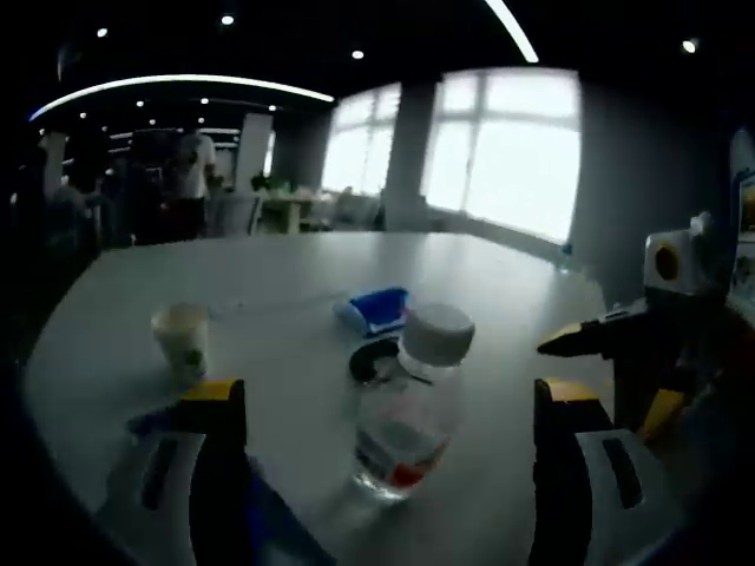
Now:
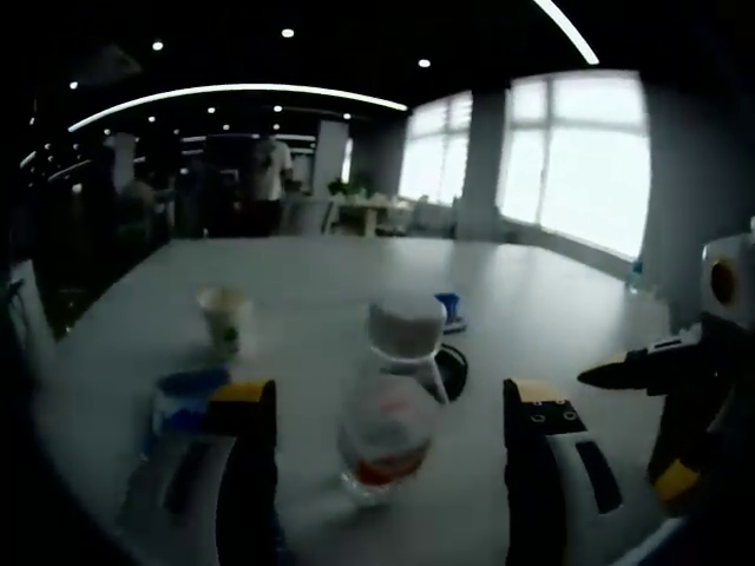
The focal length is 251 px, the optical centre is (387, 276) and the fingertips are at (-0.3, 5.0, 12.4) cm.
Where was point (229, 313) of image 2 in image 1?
[189, 334]
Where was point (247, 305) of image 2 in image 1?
[205, 323]
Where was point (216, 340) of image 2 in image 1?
[176, 363]
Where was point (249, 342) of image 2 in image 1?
[211, 360]
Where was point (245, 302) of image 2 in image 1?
[204, 319]
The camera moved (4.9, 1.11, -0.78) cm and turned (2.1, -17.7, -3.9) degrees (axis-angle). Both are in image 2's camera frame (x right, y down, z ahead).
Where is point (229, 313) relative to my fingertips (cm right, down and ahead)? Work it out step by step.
Same point in image 1: (189, 334)
Lens distortion: too large to triangulate
Depth by eye ≈ 24.4 cm
Right of the camera ≈ -18.1 cm
Down from the camera ≈ 4.2 cm
Offset = (right, down, depth) - fingertips = (-18.1, 4.2, 24.4) - (-0.3, 5.0, 12.4) = (-17.8, -0.8, 12.0) cm
Would closing now pinch that exact spot? no
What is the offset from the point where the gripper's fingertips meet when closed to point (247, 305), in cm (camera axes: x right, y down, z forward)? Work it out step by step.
Same point in image 1: (205, 323)
Lens distortion: too large to triangulate
Depth by eye ≈ 27.3 cm
Right of the camera ≈ -17.3 cm
Down from the camera ≈ 3.6 cm
Offset = (right, down, depth) - fingertips = (-17.3, 3.6, 27.3) - (-0.3, 5.0, 12.4) = (-17.0, -1.4, 14.9) cm
Would closing now pinch that exact spot? no
